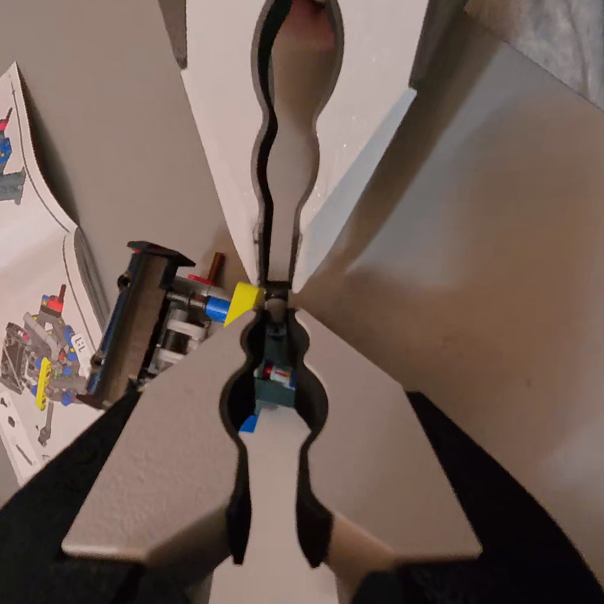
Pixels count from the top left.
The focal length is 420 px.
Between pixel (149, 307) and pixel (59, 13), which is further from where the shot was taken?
Pixel (59, 13) is the more distant one.

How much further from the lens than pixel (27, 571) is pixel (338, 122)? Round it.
3 inches farther.

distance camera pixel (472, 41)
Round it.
Looks like 8 inches.

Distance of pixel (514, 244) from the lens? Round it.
It's roughly 7 inches from the lens.

